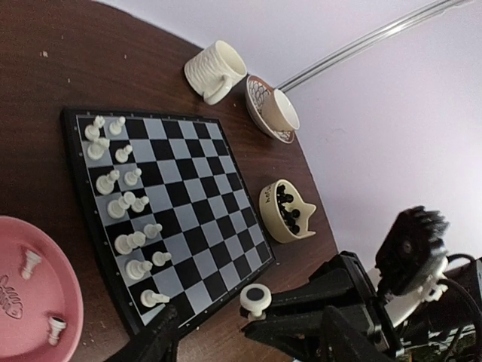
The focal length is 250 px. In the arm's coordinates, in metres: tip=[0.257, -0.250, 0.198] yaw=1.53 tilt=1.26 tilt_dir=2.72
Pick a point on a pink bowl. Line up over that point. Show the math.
Pink bowl: pixel (49, 294)
Spot straight below the gripper: (100, 322)
Offset right in the image ≈ -0.055 m
Offset up in the image ≈ 0.009 m
Image right, in the arm's axes = (cos(yaw), sin(yaw)) = (cos(1.53), sin(1.53)) = (0.041, 0.999)
Image up, in the arm's axes = (-sin(yaw), cos(yaw)) = (-0.999, 0.041)
Move = offset right * image right + offset up * image up = -0.055 * (0.041, 0.999) + 0.009 * (-0.999, 0.041) = (-0.011, -0.055) m
Goal = tip + move = (0.257, -0.250) + (-0.011, -0.055) = (0.246, -0.305) m
Distance to move = sqrt((-0.011)^2 + (-0.055)^2) = 0.056 m
Lined up before moving (within 0.02 m)? 0.056 >= 0.02, so no
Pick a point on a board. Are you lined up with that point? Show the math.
Board: pixel (191, 181)
Spot straight below the gripper: (100, 322)
Offset right in the image ≈ 0.067 m
Offset up in the image ≈ 0.202 m
Image right, in the arm's axes = (cos(yaw), sin(yaw)) = (cos(1.53), sin(1.53)) = (0.041, 0.999)
Image up, in the arm's axes = (-sin(yaw), cos(yaw)) = (-0.999, 0.041)
Move = offset right * image right + offset up * image up = 0.067 * (0.041, 0.999) + 0.202 * (-0.999, 0.041) = (-0.199, 0.075) m
Goal = tip + move = (0.257, -0.250) + (-0.199, 0.075) = (0.058, -0.175) m
Distance to move = sqrt((-0.199)^2 + 0.075^2) = 0.213 m
Lined up (within 0.02 m)? 0.213 >= 0.02, so no
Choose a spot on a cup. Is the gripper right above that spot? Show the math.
Cup: pixel (216, 69)
Spot straight below the gripper: (100, 322)
Offset right in the image ≈ 0.031 m
Offset up in the image ≈ 0.411 m
Image right, in the arm's axes = (cos(yaw), sin(yaw)) = (cos(1.53), sin(1.53)) = (0.041, 0.999)
Image up, in the arm's axes = (-sin(yaw), cos(yaw)) = (-0.999, 0.041)
Move = offset right * image right + offset up * image up = 0.031 * (0.041, 0.999) + 0.411 * (-0.999, 0.041) = (-0.409, 0.048) m
Goal = tip + move = (0.257, -0.250) + (-0.409, 0.048) = (-0.152, -0.202) m
Distance to move = sqrt((-0.409)^2 + 0.048^2) = 0.412 m
Lined up (within 0.02 m)? 0.412 >= 0.02, so no
